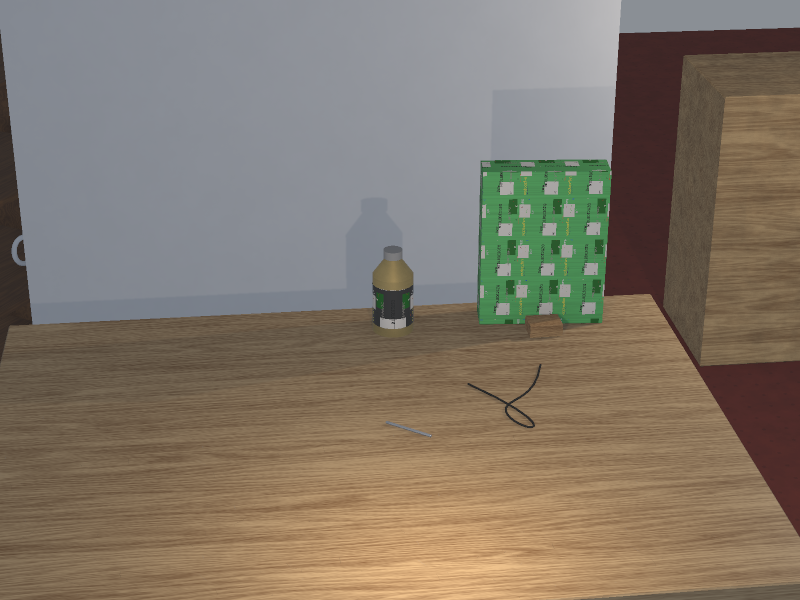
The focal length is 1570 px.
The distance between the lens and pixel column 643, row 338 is 247 cm.
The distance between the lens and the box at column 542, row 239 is 245 cm.
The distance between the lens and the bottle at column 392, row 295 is 244 cm.
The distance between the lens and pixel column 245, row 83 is 274 cm.
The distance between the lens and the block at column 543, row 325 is 246 cm.
